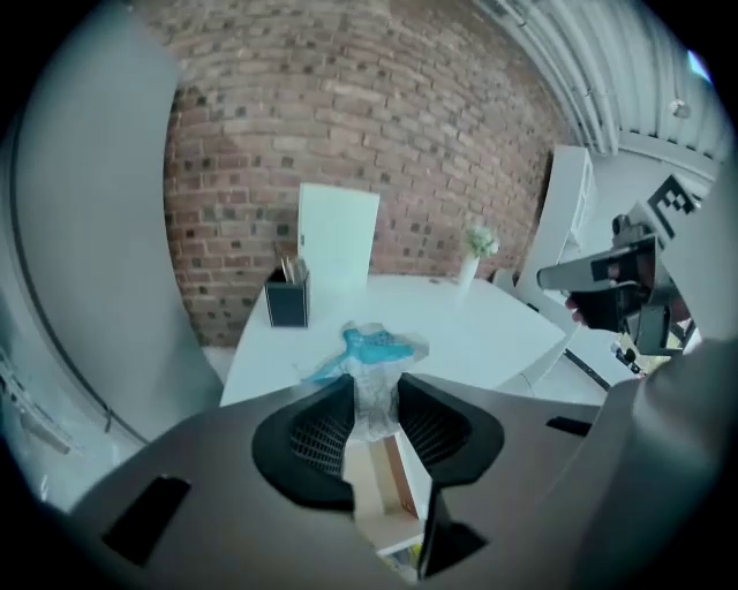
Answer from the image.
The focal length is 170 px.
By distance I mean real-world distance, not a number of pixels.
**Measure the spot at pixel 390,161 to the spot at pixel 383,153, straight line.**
About 41 mm.

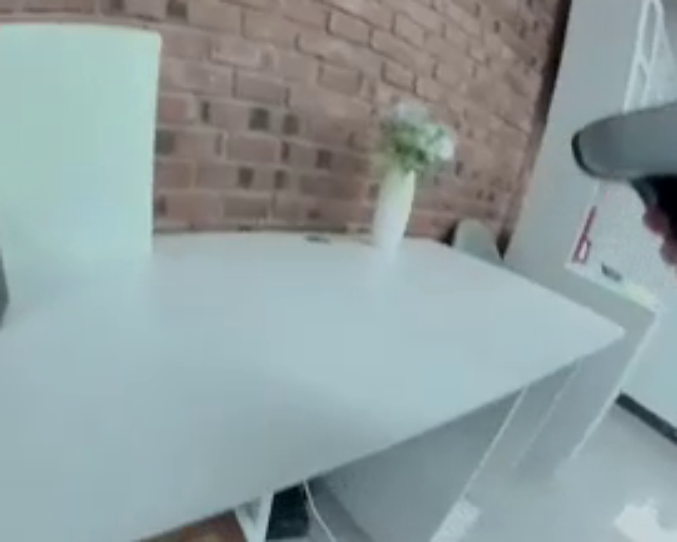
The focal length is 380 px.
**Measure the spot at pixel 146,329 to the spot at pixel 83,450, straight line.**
About 161 mm.

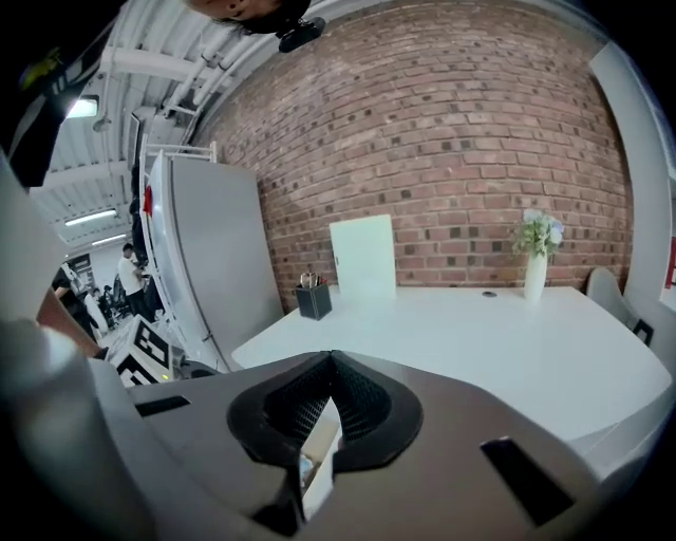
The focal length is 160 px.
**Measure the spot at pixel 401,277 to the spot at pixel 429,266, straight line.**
About 128 mm.

